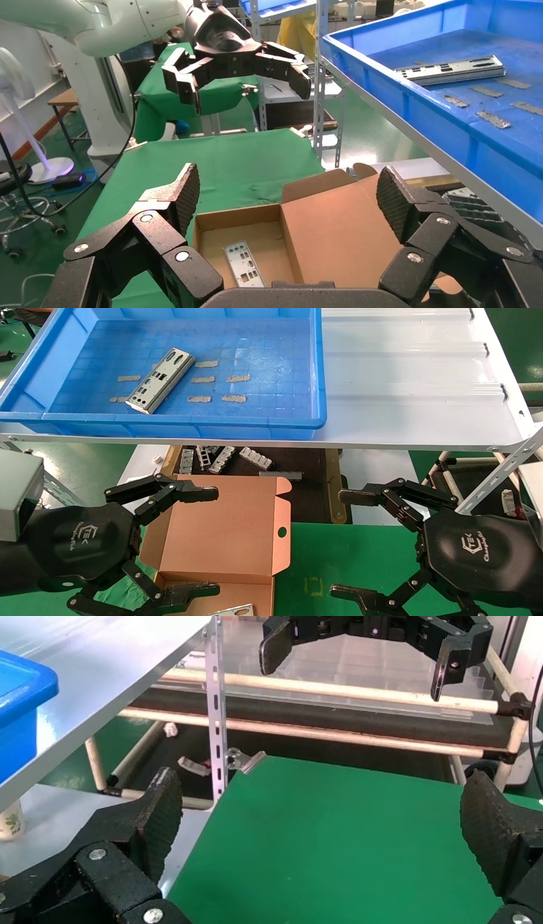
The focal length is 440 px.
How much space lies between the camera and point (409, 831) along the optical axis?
26.39 inches

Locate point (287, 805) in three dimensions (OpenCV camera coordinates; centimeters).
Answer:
(2.6, 5.7, 71.4)

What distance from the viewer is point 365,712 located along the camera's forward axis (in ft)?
3.44

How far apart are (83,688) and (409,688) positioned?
34.05 inches

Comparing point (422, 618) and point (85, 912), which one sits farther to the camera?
point (422, 618)

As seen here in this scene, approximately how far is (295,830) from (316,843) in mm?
40

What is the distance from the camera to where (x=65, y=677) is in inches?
17.26

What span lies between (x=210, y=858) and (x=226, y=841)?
39 millimetres

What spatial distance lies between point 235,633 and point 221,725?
2.738ft

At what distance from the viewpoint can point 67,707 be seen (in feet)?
1.29

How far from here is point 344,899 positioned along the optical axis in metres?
0.57

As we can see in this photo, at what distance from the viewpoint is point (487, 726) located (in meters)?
0.98

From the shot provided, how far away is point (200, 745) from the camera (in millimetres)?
1667

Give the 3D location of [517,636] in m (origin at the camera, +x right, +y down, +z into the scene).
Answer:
(1.010, -0.548, 1.723)

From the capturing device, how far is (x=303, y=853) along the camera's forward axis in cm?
62.7

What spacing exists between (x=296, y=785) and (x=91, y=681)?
40.4 centimetres

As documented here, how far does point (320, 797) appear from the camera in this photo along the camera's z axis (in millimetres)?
733

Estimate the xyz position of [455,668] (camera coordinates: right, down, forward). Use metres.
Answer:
(0.121, -0.066, 0.280)

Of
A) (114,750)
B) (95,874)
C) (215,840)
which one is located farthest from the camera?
(114,750)

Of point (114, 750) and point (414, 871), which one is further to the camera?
point (114, 750)

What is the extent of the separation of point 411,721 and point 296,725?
0.28 meters

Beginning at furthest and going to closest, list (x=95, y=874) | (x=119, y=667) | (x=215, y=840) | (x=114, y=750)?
(x=114, y=750), (x=215, y=840), (x=119, y=667), (x=95, y=874)

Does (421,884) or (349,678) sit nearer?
(421,884)
